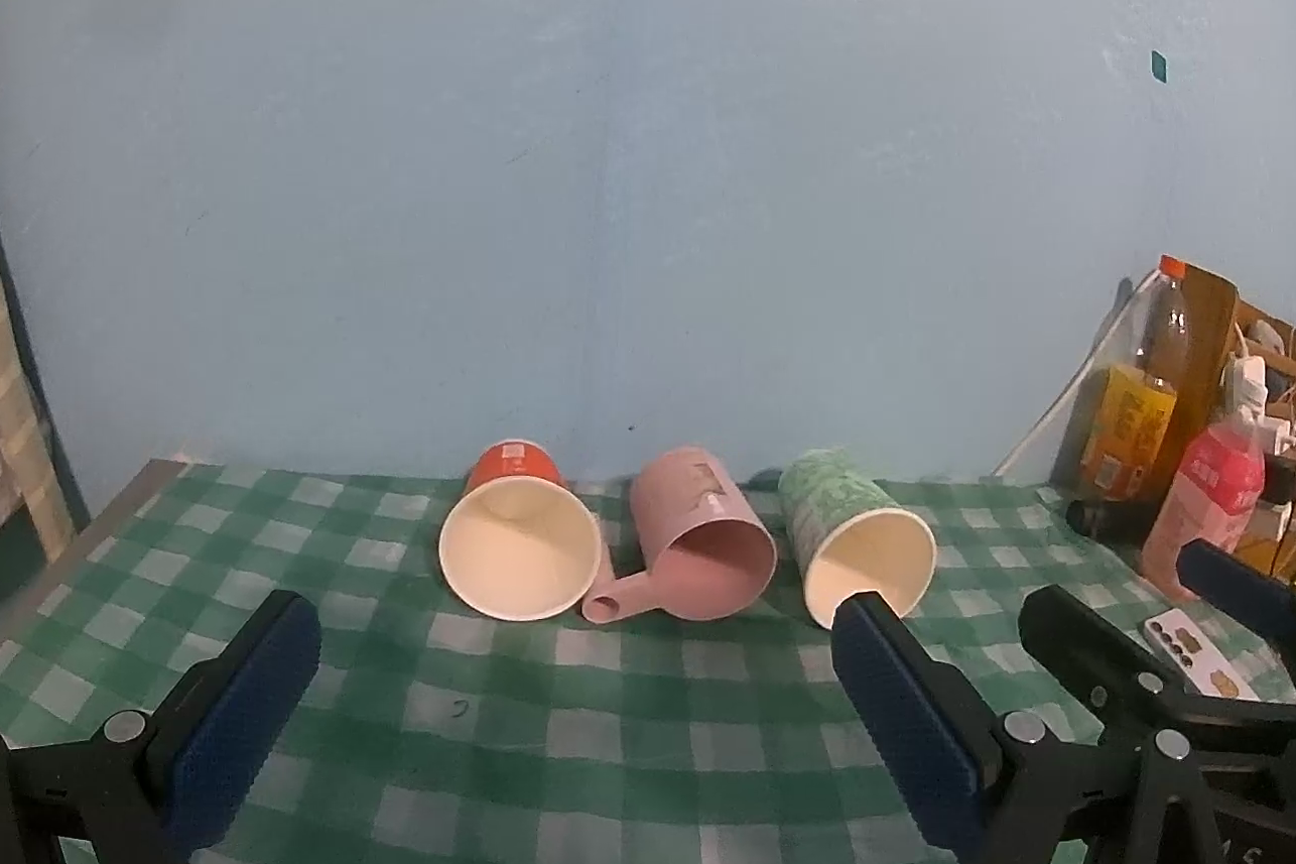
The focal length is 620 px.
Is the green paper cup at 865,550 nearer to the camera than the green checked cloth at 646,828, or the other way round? the green checked cloth
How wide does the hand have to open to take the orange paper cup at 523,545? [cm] roughly 8.7 centimetres
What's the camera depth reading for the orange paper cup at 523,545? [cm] roughly 35.8 centimetres
